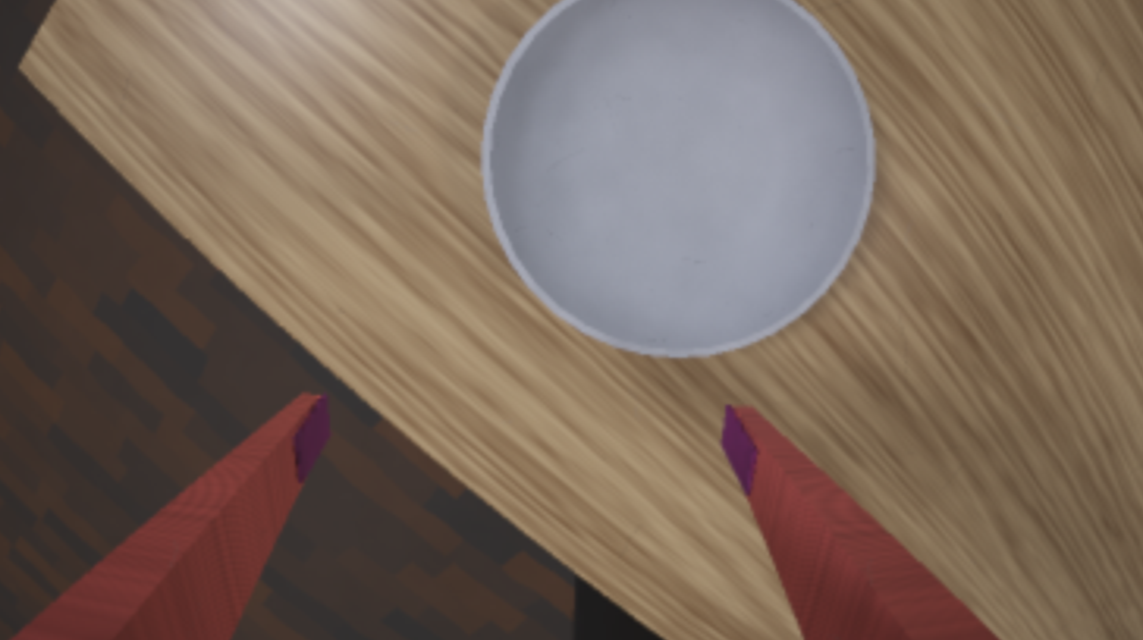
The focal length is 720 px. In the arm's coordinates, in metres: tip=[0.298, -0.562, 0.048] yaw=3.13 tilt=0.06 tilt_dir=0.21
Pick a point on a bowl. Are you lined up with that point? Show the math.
Bowl: pixel (679, 158)
Going straight down, the gripper lands at: (550, 268)
Gap right in the image ≈ 0.049 m
Gap up in the image ≈ 0.044 m
Image right, in the arm's axes = (cos(yaw), sin(yaw)) = (cos(3.13), sin(3.13)) = (-1.000, 0.012)
Image up, in the arm's axes = (-sin(yaw), cos(yaw)) = (-0.012, -1.000)
Move = gap right · image right + gap up · image up = 0.049 · (-1.000, 0.012) + 0.044 · (-0.012, -1.000) = (-0.050, -0.043) m
Target = tip + move = (0.298, -0.562) + (-0.050, -0.043) = (0.248, -0.605) m
Length of the move = √((-0.050)² + (-0.043)²) = 0.066 m
Lined up (within 0.02 m)? 0.066 ≥ 0.02, so no
